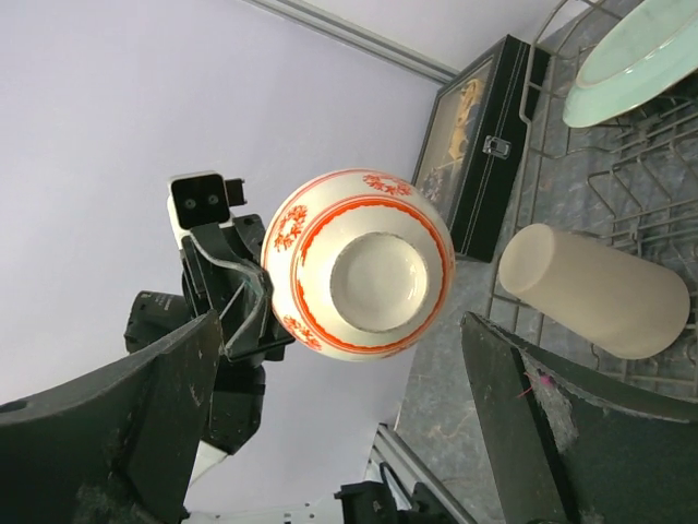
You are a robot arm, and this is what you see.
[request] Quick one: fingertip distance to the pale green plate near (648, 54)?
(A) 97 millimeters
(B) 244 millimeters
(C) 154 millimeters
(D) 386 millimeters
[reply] D
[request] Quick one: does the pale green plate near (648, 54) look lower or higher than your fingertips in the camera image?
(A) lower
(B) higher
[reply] B
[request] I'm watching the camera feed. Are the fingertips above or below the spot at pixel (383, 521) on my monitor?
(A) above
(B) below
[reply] A
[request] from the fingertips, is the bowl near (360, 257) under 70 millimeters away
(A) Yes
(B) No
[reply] A
